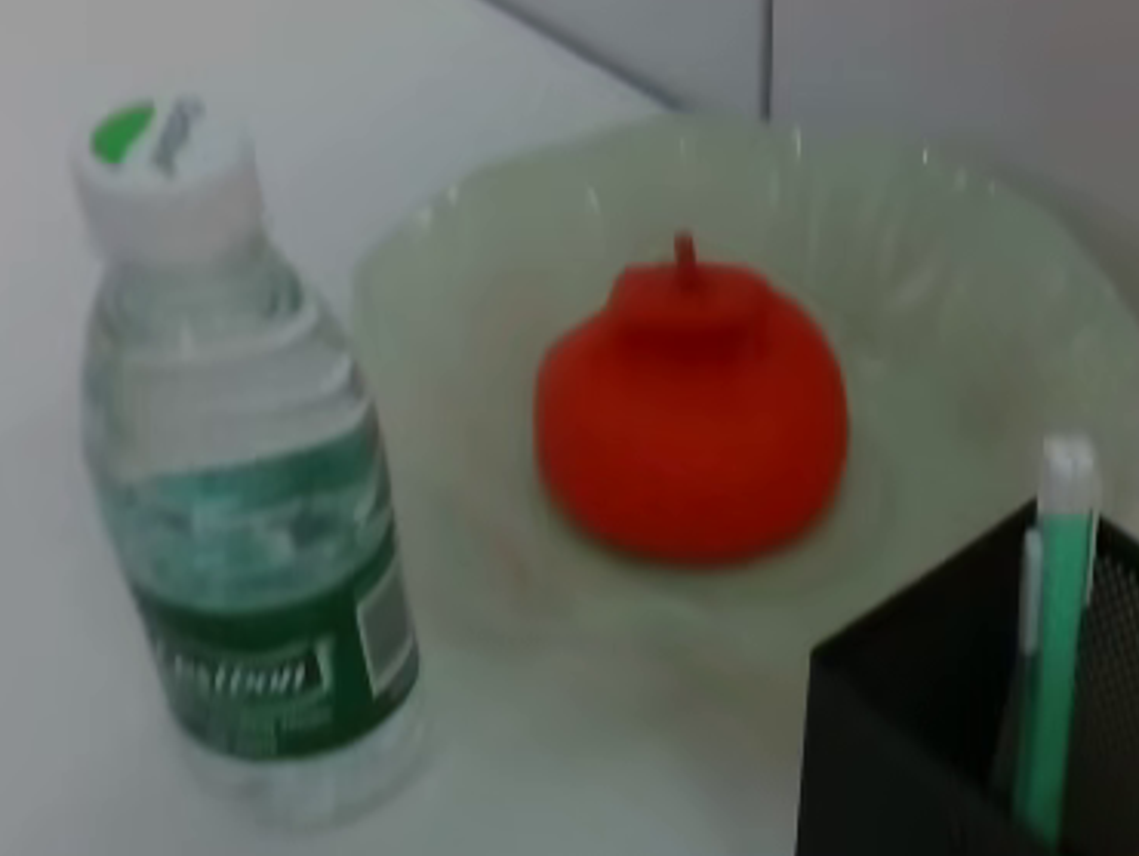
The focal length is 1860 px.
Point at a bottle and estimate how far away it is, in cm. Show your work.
Pixel: (241, 528)
Endpoints: (93, 494), (375, 417)
Size in the image = √((375 - 93)² + (494 - 417)²) = 292 px
Actual size ≈ 5.9 cm
Depth = focal length × actual size / size in the image = 1860 × 5.9 / 292 = 37.6 cm
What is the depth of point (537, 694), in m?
0.487
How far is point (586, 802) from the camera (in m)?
0.464
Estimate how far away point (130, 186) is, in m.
0.336
